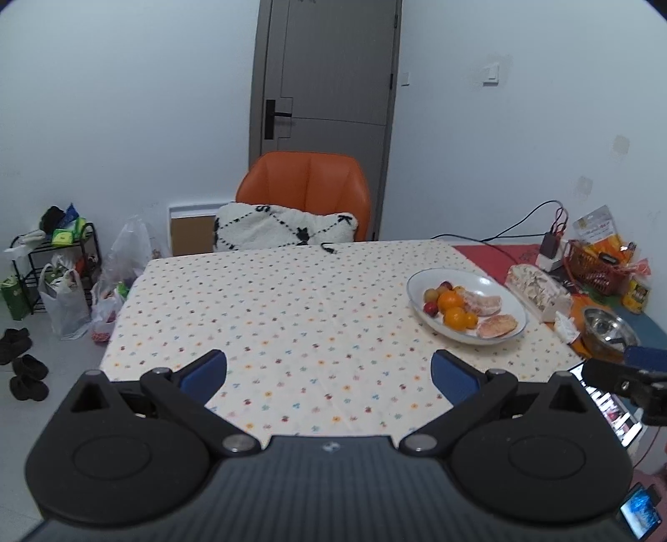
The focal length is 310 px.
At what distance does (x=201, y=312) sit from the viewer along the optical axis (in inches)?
17.53

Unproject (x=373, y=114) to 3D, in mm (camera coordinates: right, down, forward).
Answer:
(272, -1044, 1766)

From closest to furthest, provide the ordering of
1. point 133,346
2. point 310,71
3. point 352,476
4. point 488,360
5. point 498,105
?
point 352,476
point 133,346
point 488,360
point 498,105
point 310,71

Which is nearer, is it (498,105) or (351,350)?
(351,350)

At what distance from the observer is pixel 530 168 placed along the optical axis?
0.936 metres

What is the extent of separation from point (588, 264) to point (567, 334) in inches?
17.03

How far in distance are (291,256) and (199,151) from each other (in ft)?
4.353

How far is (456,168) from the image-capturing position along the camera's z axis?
1.350 metres

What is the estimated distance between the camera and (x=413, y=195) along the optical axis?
1.718 metres

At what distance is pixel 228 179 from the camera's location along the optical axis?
1.699 m

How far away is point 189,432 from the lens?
59mm

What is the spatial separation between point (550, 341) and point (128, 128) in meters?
2.021

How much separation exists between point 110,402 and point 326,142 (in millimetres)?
1911

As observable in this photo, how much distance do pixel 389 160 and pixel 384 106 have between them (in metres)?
0.373

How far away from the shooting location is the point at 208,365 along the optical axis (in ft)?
0.380

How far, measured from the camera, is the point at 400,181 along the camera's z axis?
1.838 m

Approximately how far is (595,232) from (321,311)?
84.8 centimetres

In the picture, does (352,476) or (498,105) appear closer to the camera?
(352,476)

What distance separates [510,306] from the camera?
0.472 m

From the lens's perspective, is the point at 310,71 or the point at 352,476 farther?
the point at 310,71

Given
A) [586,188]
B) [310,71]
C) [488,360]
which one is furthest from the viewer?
[310,71]

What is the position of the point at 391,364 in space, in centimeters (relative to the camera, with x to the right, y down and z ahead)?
(7.8, 10.9, 38.2)

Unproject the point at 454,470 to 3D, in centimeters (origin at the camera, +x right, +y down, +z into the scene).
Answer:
(2.4, 3.7, 4.9)
